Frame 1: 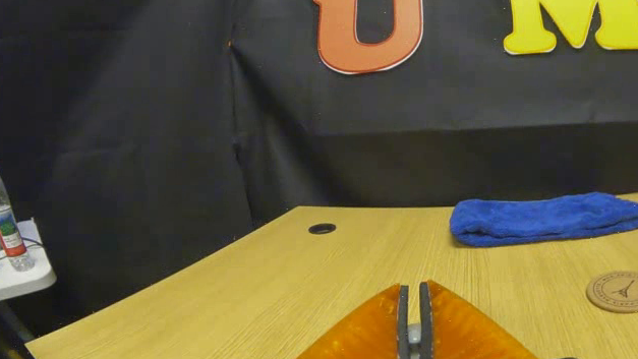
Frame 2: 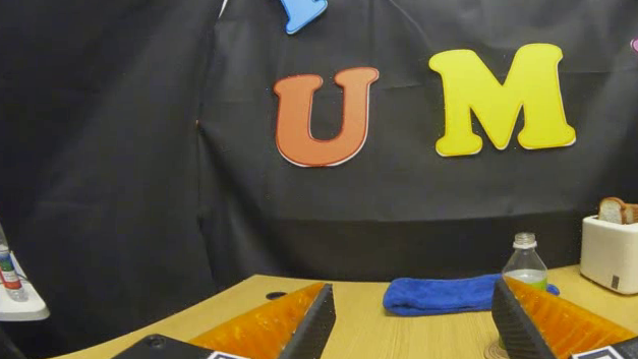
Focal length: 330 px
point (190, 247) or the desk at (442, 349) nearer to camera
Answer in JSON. {"answer": "desk at (442, 349)"}
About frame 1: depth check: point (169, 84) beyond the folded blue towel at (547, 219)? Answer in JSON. {"answer": true}
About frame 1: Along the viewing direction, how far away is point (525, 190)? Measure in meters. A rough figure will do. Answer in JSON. {"answer_m": 0.55}
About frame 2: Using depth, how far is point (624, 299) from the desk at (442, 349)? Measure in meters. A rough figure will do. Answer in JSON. {"answer_m": 0.34}
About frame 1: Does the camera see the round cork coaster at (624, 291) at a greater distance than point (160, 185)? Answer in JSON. {"answer": false}
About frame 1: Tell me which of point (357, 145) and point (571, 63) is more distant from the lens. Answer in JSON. {"answer": "point (357, 145)"}
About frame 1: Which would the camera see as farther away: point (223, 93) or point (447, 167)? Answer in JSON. {"answer": "point (223, 93)"}
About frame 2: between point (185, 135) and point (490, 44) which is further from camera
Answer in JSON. {"answer": "point (185, 135)"}
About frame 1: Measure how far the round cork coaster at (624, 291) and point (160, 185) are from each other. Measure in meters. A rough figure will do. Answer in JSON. {"answer_m": 0.93}
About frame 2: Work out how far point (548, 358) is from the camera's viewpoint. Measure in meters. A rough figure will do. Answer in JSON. {"answer_m": 0.07}
